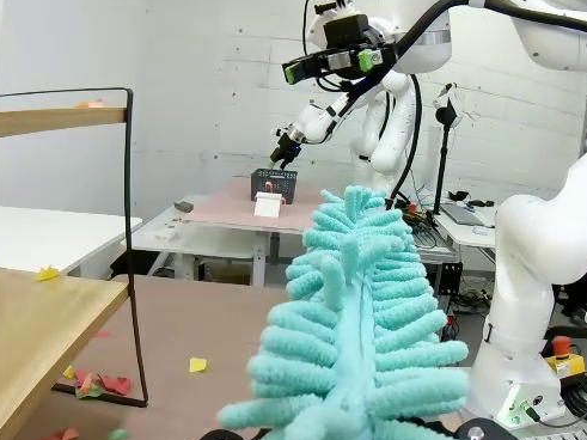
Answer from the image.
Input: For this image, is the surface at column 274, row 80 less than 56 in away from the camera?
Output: No.
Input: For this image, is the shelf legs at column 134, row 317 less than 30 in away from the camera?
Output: Yes.
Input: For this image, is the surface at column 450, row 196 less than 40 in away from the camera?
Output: No.
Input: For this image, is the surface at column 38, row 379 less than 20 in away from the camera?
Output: Yes.
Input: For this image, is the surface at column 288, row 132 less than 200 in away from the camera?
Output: Yes.
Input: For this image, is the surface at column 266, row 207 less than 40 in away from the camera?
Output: No.
